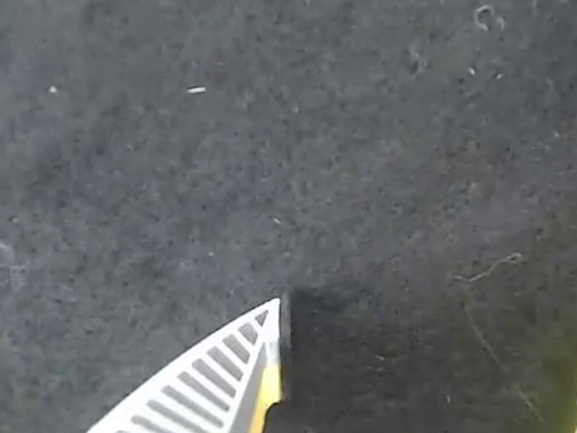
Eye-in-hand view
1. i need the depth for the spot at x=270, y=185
0.121 m.
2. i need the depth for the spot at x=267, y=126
0.120 m.
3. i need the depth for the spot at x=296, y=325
0.124 m.
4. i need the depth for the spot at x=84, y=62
0.122 m.
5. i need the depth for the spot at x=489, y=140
0.117 m.
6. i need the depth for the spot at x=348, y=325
0.123 m.
